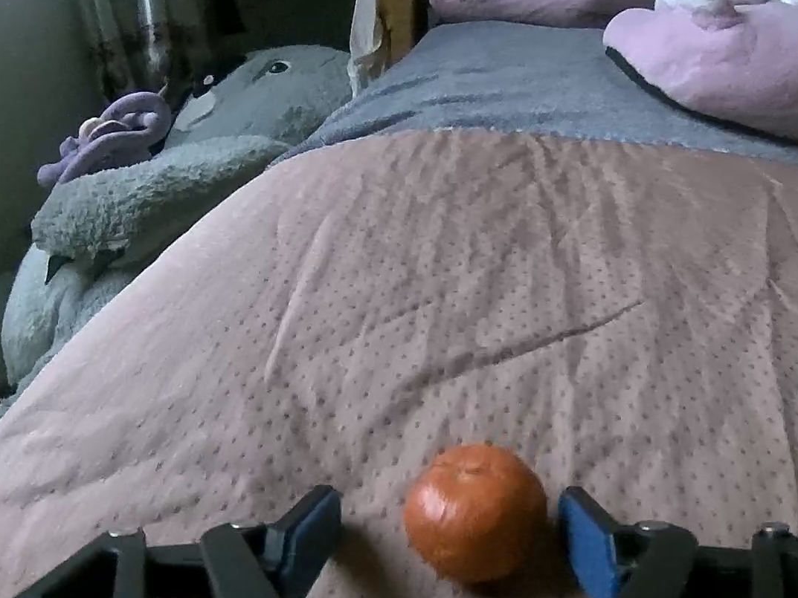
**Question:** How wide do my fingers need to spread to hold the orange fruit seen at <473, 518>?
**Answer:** 3.7 centimetres

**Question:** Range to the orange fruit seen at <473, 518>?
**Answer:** 14.0 centimetres

